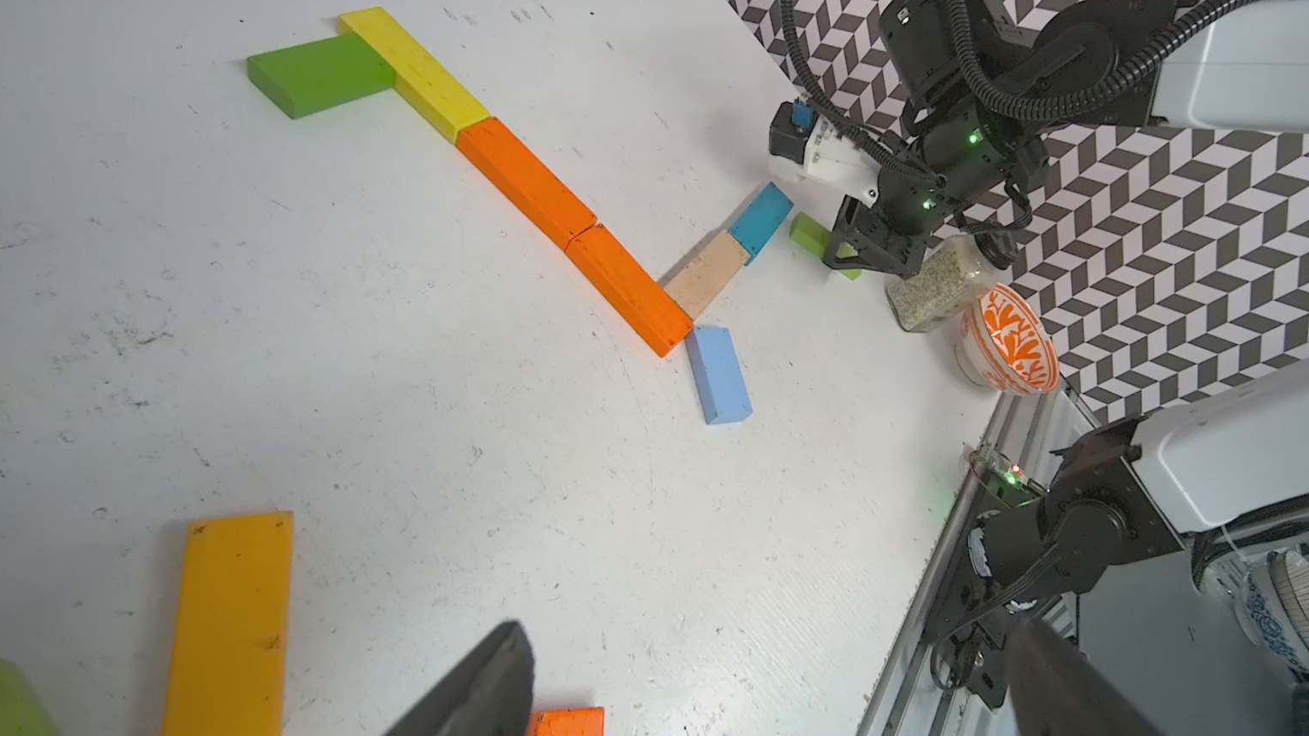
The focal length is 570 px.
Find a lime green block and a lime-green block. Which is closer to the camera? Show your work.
Lime green block: at (320, 74), depth: about 30.9 cm
Lime-green block: at (809, 234), depth: about 52.0 cm
Depths: 30.9 < 52.0
Answer: lime green block
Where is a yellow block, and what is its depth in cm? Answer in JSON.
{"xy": [223, 706], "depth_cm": 18.7}
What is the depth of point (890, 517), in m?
0.42
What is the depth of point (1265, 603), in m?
0.59
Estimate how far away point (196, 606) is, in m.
0.19
